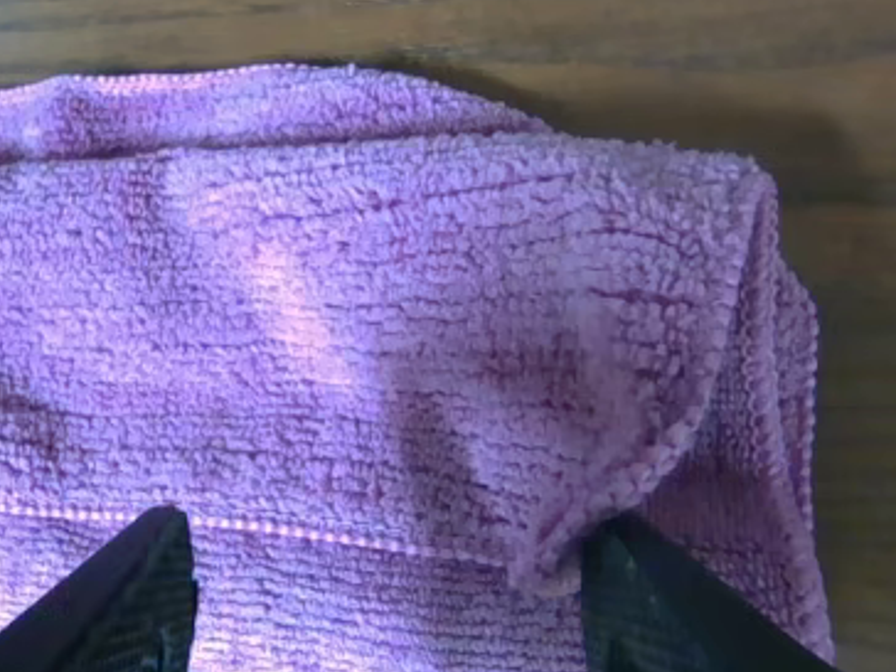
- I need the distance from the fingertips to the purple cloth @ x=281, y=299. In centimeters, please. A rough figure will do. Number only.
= 5
